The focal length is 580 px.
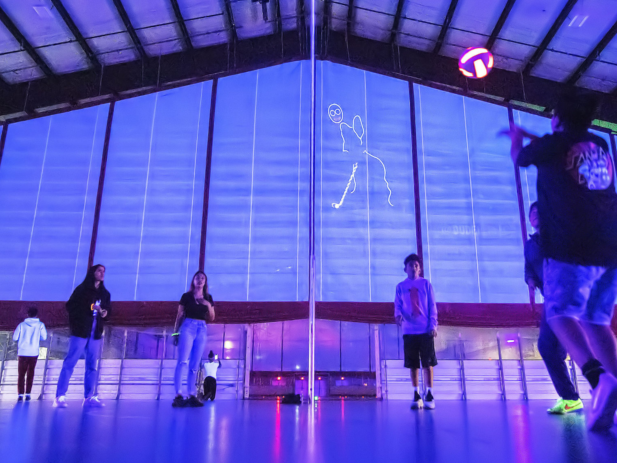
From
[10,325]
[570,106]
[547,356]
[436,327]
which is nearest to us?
[570,106]

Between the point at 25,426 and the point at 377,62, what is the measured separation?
29.2 feet

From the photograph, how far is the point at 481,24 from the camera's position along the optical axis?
8.37 metres

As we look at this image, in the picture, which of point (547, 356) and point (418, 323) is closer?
point (547, 356)

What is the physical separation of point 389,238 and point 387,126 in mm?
1903

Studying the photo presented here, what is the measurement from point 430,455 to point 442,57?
933 centimetres

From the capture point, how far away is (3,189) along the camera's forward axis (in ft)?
30.5

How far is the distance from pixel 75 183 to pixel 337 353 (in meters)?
5.01

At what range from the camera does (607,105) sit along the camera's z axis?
8955 millimetres

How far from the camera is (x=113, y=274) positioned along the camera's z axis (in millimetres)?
9077

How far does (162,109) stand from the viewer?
977cm

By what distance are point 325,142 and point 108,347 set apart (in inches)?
183

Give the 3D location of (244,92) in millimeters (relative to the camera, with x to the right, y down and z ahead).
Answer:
(-1108, -2419, 9920)

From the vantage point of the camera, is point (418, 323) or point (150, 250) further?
point (150, 250)

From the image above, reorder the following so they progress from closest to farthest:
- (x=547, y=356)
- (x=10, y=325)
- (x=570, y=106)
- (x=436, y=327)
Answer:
(x=570, y=106)
(x=547, y=356)
(x=436, y=327)
(x=10, y=325)

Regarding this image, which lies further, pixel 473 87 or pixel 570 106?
pixel 473 87

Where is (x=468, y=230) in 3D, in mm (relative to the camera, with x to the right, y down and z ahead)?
(2545, -37, 9315)

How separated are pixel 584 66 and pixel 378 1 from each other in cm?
324

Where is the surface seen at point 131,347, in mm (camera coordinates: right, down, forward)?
(-2679, 1734, 8945)

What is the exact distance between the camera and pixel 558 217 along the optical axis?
1.74 m

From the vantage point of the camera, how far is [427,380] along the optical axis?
164 inches

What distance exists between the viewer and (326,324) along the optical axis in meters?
9.38

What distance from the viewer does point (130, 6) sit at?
8123mm
